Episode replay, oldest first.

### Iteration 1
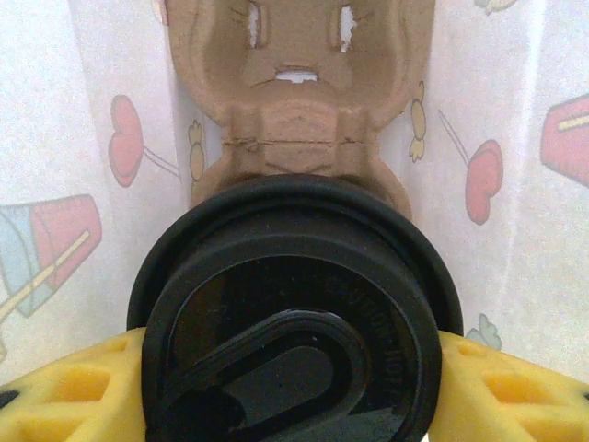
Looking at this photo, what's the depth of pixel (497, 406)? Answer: about 62 millimetres
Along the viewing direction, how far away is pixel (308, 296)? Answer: about 78 millimetres
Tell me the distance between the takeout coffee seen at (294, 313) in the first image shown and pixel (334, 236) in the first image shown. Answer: about 18 millimetres
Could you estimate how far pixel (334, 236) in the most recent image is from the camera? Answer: about 75 millimetres

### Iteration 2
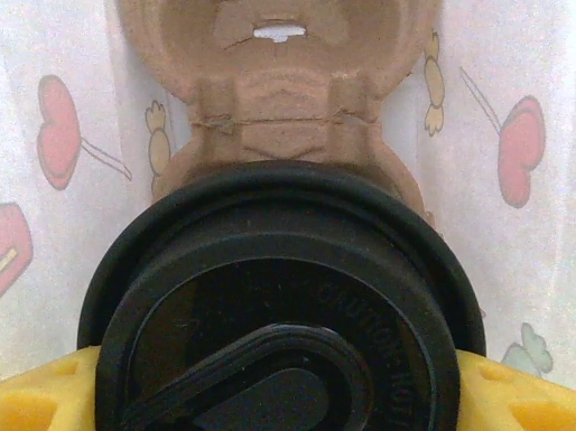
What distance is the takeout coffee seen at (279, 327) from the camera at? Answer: about 75 millimetres
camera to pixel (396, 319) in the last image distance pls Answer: about 76 millimetres

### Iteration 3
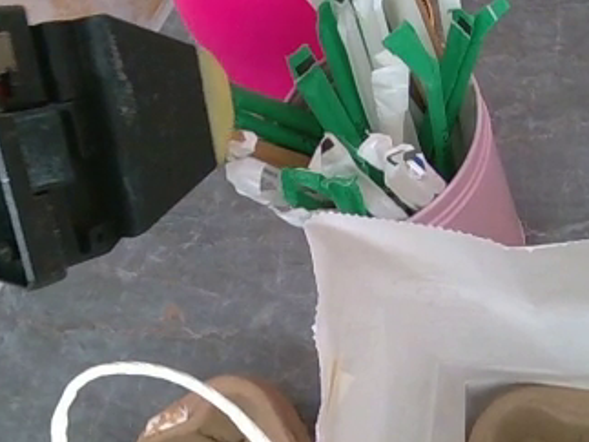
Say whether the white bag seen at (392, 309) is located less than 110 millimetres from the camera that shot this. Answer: nope
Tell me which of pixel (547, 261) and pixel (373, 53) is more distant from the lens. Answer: pixel (373, 53)
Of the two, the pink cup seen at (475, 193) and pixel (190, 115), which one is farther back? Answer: the pink cup seen at (475, 193)
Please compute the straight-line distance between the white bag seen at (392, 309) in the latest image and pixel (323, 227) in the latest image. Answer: about 65 millimetres

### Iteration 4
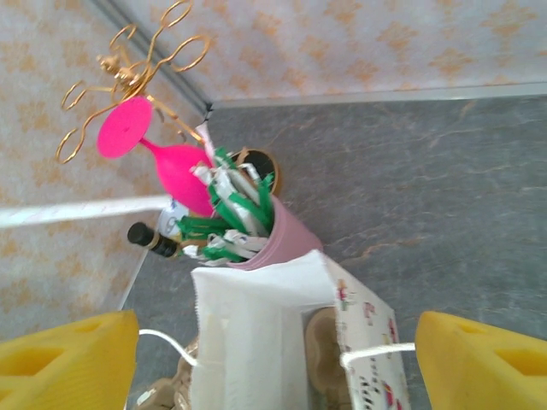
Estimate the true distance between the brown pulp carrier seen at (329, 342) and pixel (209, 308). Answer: about 226 millimetres

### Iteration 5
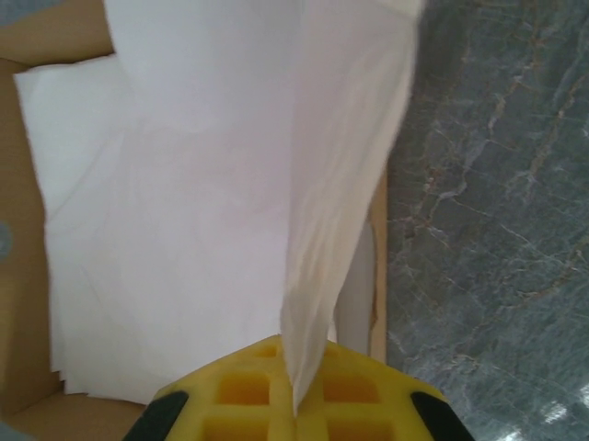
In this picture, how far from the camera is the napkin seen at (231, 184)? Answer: about 170 millimetres
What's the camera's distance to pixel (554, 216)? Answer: about 143 millimetres
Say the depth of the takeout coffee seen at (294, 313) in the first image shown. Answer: about 76 millimetres
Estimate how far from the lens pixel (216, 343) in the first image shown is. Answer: about 81 millimetres
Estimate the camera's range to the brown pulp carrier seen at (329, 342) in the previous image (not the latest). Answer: about 435 millimetres
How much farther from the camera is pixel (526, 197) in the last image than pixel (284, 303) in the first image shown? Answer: 68 millimetres
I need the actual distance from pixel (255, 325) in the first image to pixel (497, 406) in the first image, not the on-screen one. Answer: about 48 millimetres
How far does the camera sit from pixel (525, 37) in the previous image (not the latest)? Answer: about 451 millimetres
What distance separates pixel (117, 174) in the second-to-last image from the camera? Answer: about 704 millimetres
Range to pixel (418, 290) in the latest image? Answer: about 166 millimetres
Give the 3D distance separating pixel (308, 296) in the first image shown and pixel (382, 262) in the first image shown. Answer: about 17 millimetres
